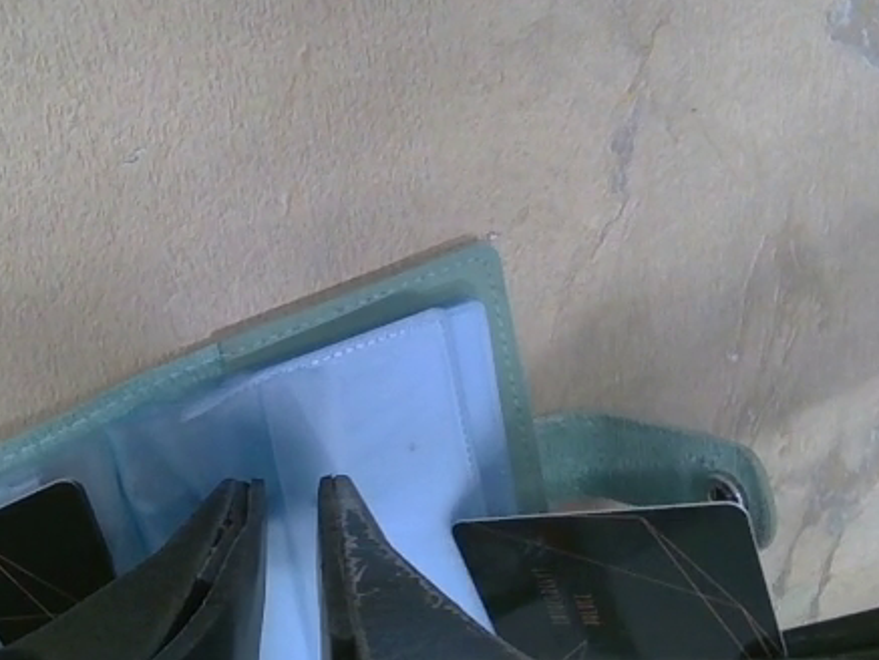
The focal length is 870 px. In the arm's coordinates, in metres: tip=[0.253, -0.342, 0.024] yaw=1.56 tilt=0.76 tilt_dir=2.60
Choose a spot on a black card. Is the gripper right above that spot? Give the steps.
Black card: pixel (614, 584)
Spot straight below the gripper: (278, 487)
Offset right in the picture ~ 0.058 m
Offset up in the picture ~ -0.019 m
Picture right, in the arm's axes = (cos(yaw), sin(yaw)) = (cos(1.56), sin(1.56)) = (0.011, 1.000)
Picture up, in the arm's axes = (-sin(yaw), cos(yaw)) = (-1.000, 0.011)
Move = offset right * picture right + offset up * picture up = 0.058 * (0.011, 1.000) + (-0.019) * (-1.000, 0.011) = (0.020, 0.058) m
Target = tip + move = (0.253, -0.342) + (0.020, 0.058) = (0.273, -0.284) m
Length of the move = sqrt(0.020**2 + 0.058**2) = 0.061 m
Lined up (within 0.02 m)? 0.061 >= 0.02, so no
